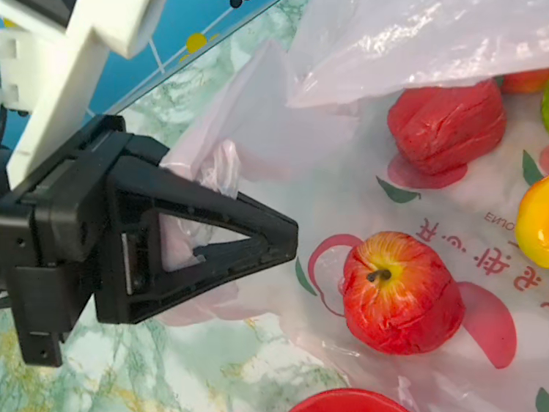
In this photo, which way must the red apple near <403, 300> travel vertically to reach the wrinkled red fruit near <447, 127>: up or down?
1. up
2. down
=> 1.
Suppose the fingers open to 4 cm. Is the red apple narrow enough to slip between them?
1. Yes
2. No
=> 2.
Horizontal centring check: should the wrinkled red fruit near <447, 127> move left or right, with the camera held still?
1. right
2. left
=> 2.
